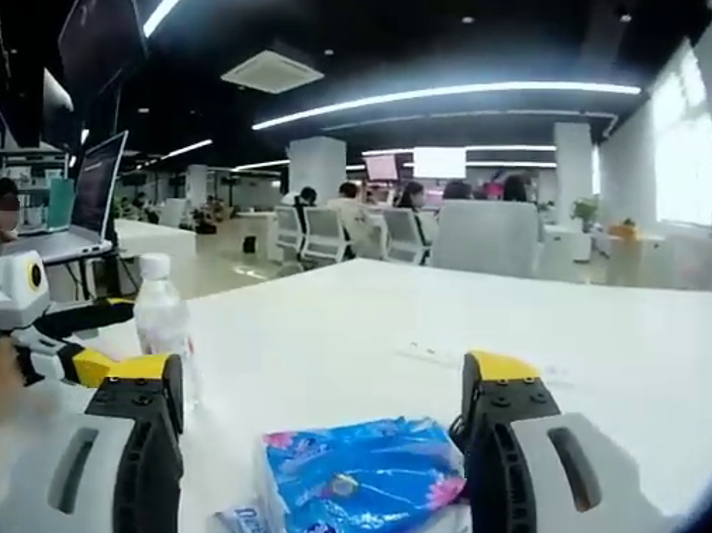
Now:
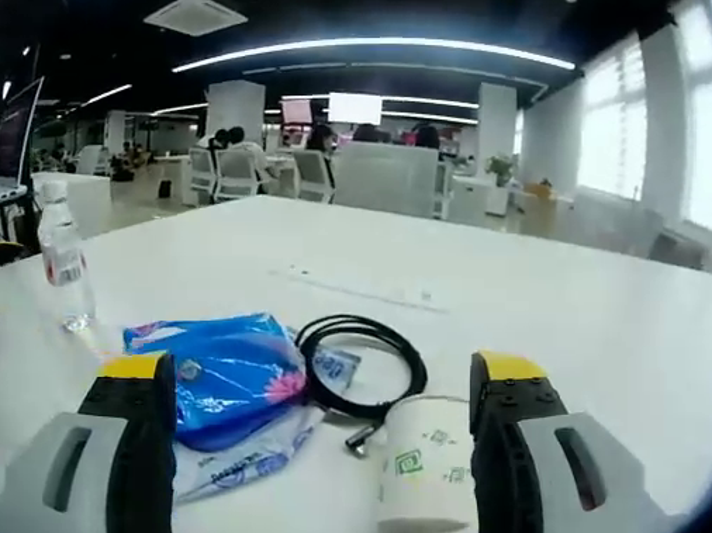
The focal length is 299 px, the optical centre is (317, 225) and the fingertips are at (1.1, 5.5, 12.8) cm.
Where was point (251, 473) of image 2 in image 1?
out of view
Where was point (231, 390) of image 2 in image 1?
[391, 503]
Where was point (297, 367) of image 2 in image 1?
[457, 470]
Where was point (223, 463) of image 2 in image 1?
out of view
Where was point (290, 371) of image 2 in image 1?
[450, 476]
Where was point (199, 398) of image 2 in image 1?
[354, 515]
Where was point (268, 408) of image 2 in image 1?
[426, 515]
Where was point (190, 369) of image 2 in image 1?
[344, 485]
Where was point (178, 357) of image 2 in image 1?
[330, 474]
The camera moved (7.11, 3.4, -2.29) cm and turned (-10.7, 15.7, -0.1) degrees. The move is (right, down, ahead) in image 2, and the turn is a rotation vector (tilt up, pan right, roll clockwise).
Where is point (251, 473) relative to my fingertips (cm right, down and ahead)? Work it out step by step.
Same point in image 1: out of view, so can't triangulate
Estimated depth: about 14.6 cm
Right of the camera: about -4.5 cm
Down from the camera: about 16.7 cm
Offset = (right, down, depth) - fingertips = (-4.5, 16.7, 14.6) - (1.1, 5.5, 12.8) = (-5.6, 11.2, 1.8) cm
Between the fingers? no
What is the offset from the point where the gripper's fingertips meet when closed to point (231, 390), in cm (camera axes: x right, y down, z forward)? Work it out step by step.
Same point in image 1: (391, 503)
Lens distortion: too large to triangulate
Estimated depth: about 19.1 cm
Right of the camera: about -6.4 cm
Down from the camera: about 12.3 cm
Offset = (right, down, depth) - fingertips = (-6.4, 12.3, 19.1) - (1.1, 5.5, 12.8) = (-7.5, 6.8, 6.3) cm
Between the fingers? no
